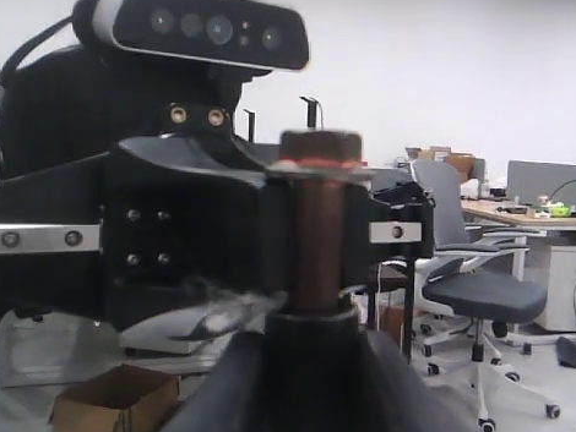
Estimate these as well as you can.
Input: quick q: the surface at column 575, row 379 under 22 feet from the cam? Reply YES or NO.
Output: YES
Input: Distance from the black sleeve at column 309, row 391 to the swivel chair at column 473, row 293?
Output: 8.6 feet
Input: What's the depth to the black sleeve at column 309, row 391?
Output: 0.3 feet
Input: In this picture, how far from the camera is the swivel chair at column 473, row 293?
Output: 8.5 feet
Input: How far from the camera would you say the surface at column 456, row 362 is?
Output: 9.4 feet
Input: Estimate how far from the lens the surface at column 558, row 168 is.
Output: 11.7 feet
